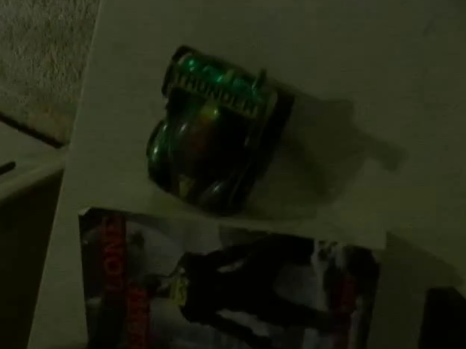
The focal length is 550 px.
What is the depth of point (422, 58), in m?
0.263
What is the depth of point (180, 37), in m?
0.298
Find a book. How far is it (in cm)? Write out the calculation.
Location: (231, 304)
Endpoints: (84, 278), (368, 330)
Size in pixels = sqrt((368 - 84)^2 + (330 - 278)^2) = 289 px
True size ≈ 17.0 cm
Depth = focal length * true size / size in pixels = 550 * 17.0 / 289 = 32.4 cm
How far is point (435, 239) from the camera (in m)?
0.293
